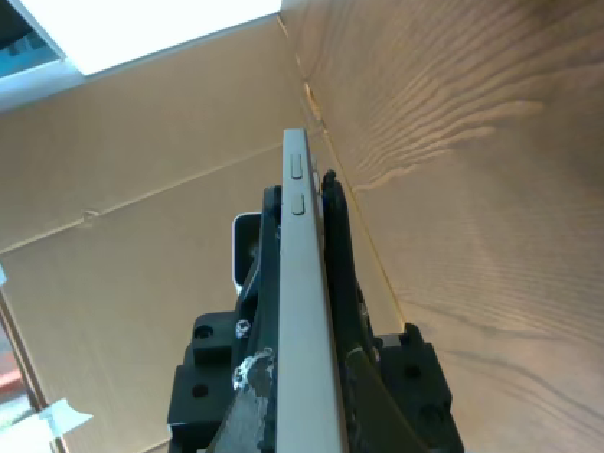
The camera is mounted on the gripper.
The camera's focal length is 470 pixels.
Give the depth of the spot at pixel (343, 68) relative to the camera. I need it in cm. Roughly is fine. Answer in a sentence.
The spot at pixel (343, 68) appears at a camera distance of 61 cm.

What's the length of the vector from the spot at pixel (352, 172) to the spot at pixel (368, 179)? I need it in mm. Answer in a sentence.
The straight-line distance between the spot at pixel (352, 172) and the spot at pixel (368, 179) is 68 mm.

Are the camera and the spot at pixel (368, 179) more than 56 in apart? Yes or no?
no

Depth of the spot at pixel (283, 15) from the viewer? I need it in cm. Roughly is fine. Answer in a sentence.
The distance between the lens and the spot at pixel (283, 15) is 77 cm.

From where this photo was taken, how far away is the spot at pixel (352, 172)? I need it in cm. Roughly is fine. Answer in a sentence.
Measured from the camera, the spot at pixel (352, 172) is 75 cm away.

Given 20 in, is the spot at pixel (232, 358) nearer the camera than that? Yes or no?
yes

